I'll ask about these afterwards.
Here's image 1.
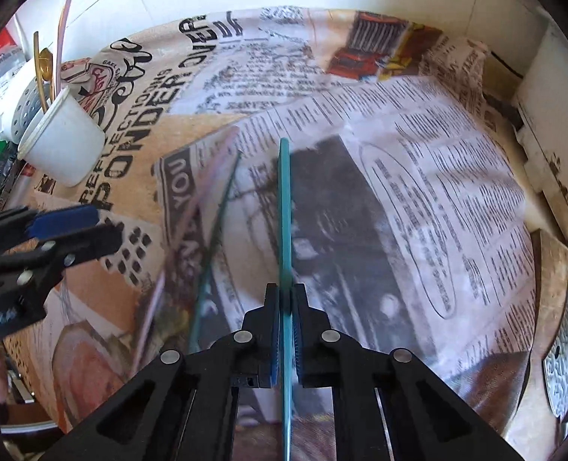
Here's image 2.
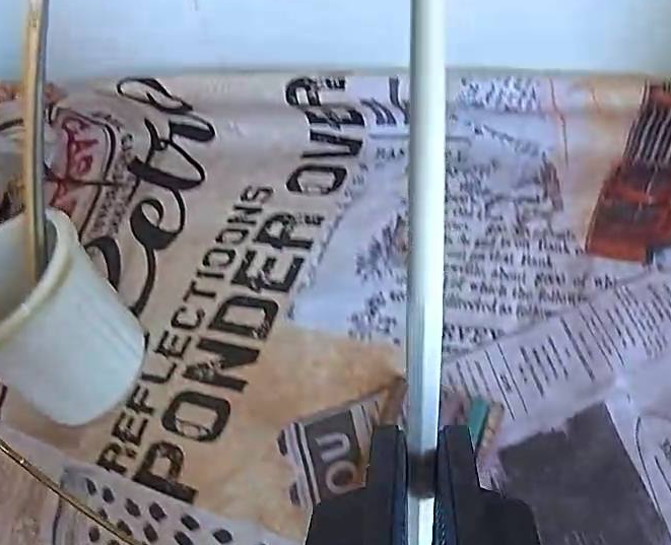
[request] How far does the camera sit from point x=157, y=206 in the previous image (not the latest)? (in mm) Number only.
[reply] 158
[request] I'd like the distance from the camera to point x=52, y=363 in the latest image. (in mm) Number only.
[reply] 301
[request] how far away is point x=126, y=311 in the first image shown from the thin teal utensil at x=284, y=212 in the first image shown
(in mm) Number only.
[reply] 135
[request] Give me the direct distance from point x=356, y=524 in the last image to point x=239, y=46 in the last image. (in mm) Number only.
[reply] 400
